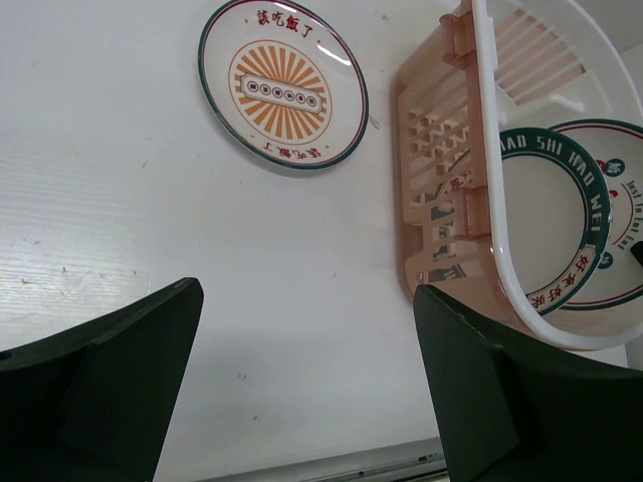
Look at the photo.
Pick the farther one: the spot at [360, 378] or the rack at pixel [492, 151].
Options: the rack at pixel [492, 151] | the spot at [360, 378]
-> the spot at [360, 378]
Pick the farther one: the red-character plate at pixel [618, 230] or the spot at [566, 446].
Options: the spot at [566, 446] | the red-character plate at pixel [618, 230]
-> the red-character plate at pixel [618, 230]
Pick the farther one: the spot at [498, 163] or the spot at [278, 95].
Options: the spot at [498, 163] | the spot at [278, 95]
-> the spot at [278, 95]
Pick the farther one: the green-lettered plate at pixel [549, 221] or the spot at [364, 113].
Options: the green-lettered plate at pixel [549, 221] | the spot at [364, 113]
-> the spot at [364, 113]
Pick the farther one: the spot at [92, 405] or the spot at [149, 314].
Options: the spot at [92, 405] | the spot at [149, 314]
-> the spot at [149, 314]
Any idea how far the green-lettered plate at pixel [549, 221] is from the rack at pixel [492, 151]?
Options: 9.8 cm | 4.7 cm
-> 9.8 cm
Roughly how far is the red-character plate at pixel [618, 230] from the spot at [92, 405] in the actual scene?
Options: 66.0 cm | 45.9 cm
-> 45.9 cm
